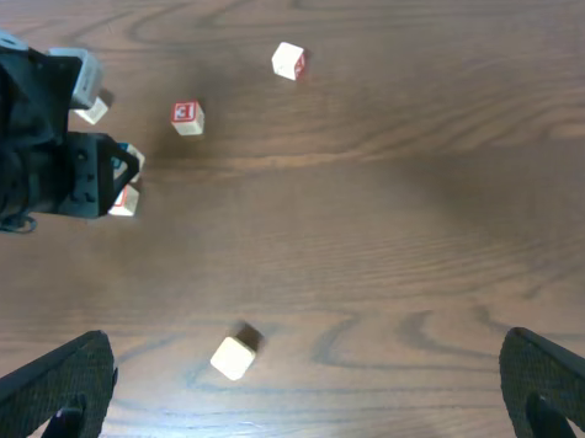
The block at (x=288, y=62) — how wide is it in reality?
Approx. 4 cm
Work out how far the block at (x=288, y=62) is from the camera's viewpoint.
Approx. 49 cm
